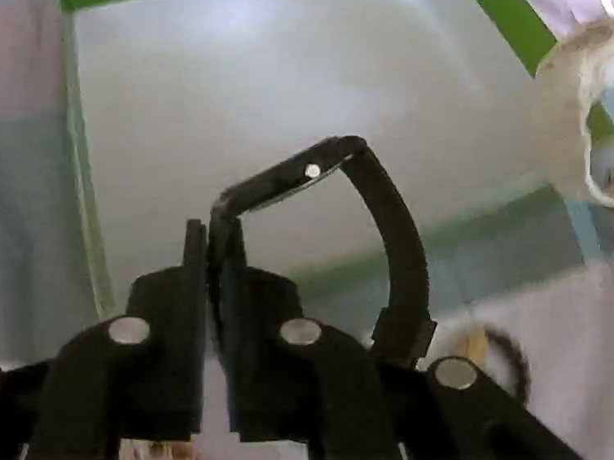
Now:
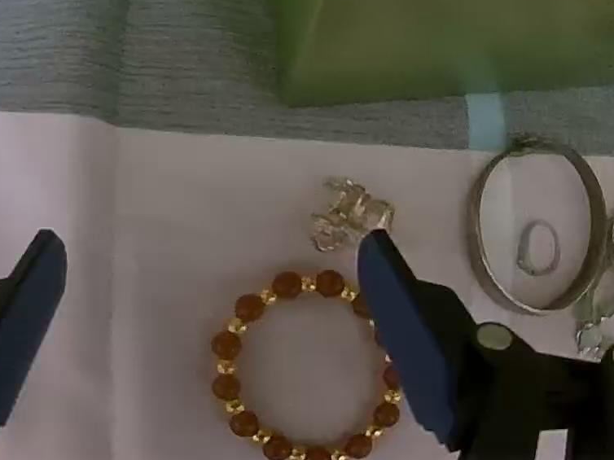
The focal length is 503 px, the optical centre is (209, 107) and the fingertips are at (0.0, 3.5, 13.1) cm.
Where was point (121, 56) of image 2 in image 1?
[32, 328]
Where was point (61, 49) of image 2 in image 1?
out of view
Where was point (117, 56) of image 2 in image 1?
[29, 327]
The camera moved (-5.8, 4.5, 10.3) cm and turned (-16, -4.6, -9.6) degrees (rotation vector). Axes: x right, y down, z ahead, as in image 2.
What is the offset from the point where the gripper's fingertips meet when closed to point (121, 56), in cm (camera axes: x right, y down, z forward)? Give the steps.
In image 1: (32, 328)
Lens distortion: too large to triangulate
Depth ~ 16.2 cm
Right of the camera = (x - centre x) * depth / focal length = (121 - 209) * 16.2 / 503 = -2.8 cm
Down from the camera = (y - centre y) * depth / focal length = (56 - 107) * 16.2 / 503 = -1.6 cm
Offset = (right, down, depth) - fingertips = (-2.8, -1.6, 16.2) - (0.0, 3.5, 13.1) = (-2.8, -5.1, 3.1) cm
Is that point where the fingertips would close? no
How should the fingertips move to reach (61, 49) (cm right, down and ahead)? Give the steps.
In image 1: out of view, so can't triangulate
Depth ~ 16.1 cm
Right of the camera ~ -4.9 cm
Down from the camera ~ -1.9 cm
Offset = (right, down, depth) - fingertips = (-4.9, -1.9, 16.1) - (0.0, 3.5, 13.1) = (-4.9, -5.4, 3.0) cm
Is that point where the fingertips would close? no
